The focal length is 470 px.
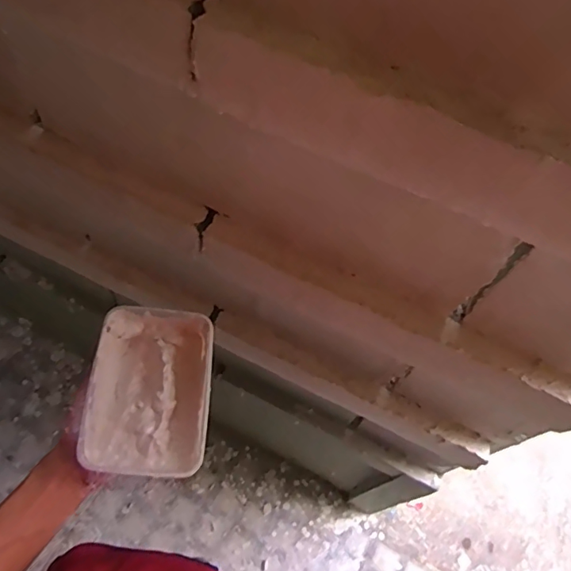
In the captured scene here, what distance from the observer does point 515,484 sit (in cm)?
168.7

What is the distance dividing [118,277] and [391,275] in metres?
0.537

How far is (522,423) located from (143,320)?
1.827ft

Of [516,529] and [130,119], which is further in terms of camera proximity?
[516,529]

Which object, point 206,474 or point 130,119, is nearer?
point 130,119

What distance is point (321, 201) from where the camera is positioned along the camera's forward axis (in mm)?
564

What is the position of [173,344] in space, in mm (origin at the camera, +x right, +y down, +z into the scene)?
(-124, 65, 525)

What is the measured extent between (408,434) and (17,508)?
596mm

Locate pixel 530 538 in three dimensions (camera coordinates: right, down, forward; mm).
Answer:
(812, 838, 1570)

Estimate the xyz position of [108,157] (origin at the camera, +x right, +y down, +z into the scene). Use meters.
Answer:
(-0.239, -0.173, 0.639)

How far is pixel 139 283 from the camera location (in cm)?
86.4

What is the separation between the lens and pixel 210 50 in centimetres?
38.8

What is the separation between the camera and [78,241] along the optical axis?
90.2 centimetres

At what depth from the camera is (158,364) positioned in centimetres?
51.0

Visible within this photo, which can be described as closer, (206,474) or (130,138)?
(130,138)

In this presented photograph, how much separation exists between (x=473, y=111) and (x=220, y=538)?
55.10 inches

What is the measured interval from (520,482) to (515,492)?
4.0 cm

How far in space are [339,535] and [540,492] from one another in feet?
2.436

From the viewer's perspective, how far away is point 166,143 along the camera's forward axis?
1.905 feet

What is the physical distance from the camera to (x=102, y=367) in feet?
1.603

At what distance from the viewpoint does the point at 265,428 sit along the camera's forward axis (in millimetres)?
1518

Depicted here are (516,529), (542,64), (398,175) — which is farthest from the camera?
(516,529)

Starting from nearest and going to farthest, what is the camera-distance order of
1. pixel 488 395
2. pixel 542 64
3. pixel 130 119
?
pixel 542 64 < pixel 130 119 < pixel 488 395
